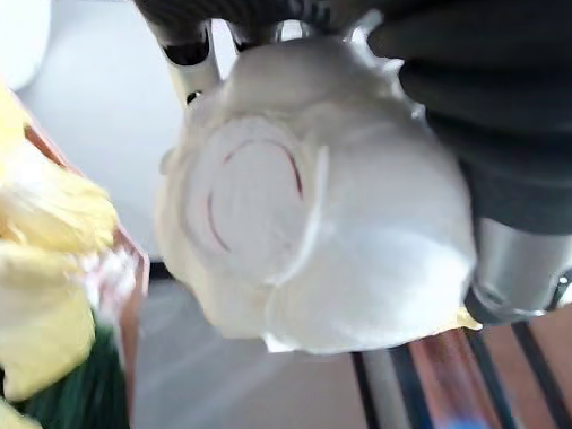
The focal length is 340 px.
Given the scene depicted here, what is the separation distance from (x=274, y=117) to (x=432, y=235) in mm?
46

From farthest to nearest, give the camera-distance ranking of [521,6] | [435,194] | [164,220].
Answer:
[164,220]
[435,194]
[521,6]

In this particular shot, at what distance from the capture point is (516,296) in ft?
0.253

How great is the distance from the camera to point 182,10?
80mm

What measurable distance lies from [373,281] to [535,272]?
0.112 ft

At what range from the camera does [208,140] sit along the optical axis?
88mm

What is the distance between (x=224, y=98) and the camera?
3.65 inches

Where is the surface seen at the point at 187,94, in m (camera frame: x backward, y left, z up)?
(-0.139, 0.040, 0.049)

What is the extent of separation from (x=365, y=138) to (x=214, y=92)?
49mm

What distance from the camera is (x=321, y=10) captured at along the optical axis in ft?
0.234

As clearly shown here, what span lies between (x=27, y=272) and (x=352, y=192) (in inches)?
9.49

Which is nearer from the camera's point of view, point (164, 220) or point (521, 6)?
point (521, 6)

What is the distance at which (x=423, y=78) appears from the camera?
0.061 metres

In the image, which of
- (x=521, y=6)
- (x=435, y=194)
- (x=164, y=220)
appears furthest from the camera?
(x=164, y=220)

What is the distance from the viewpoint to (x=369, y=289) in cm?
7.6

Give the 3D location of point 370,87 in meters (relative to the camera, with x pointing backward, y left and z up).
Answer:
(-0.079, -0.020, 0.030)

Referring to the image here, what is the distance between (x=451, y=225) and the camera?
0.074 m

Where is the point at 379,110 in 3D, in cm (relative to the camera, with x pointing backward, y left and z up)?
(-7.6, -2.1, 2.4)

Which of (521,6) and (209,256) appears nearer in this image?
(521,6)

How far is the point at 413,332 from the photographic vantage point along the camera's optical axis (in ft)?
0.270

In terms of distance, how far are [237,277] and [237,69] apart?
0.055 m

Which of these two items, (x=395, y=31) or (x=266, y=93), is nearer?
(x=395, y=31)
